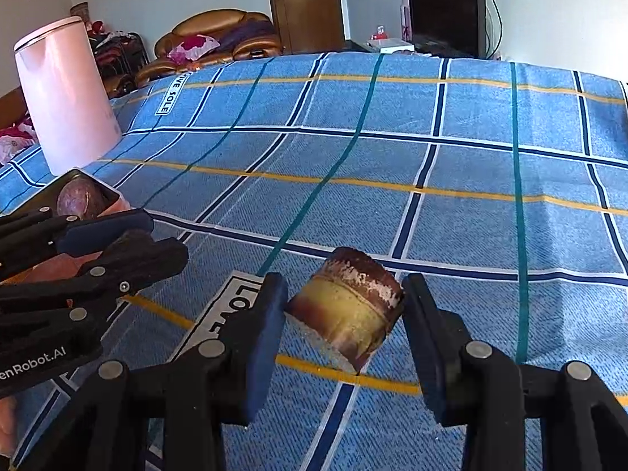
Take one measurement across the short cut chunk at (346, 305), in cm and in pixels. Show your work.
True size ≈ 3.1 cm
Edge pixels: (312, 274), (385, 339)
Size in pixels = √((385 - 312)² + (339 - 274)²) = 98 px
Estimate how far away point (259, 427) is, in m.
0.128
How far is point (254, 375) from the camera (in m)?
0.073
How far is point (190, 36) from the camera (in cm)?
324.1
